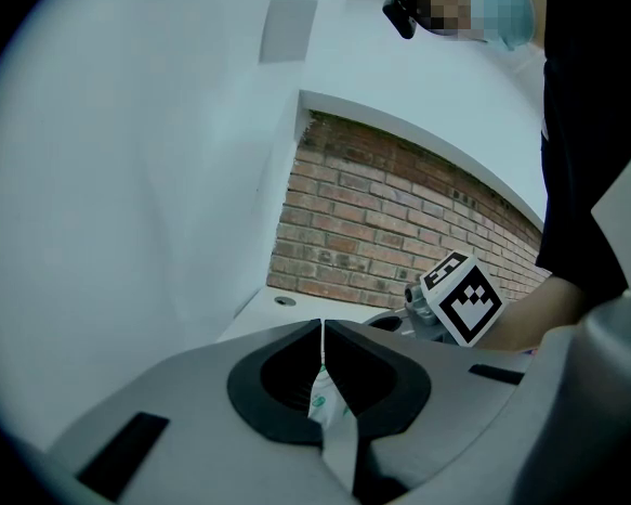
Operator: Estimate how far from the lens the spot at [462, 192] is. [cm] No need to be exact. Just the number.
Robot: 59
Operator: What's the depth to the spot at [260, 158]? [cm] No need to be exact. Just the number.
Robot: 36
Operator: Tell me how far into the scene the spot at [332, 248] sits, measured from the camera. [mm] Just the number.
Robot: 589
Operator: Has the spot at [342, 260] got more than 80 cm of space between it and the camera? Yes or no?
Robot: No
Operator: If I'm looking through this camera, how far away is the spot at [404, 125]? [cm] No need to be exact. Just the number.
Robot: 44
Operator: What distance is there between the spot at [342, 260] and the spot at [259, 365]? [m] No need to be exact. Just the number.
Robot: 0.55
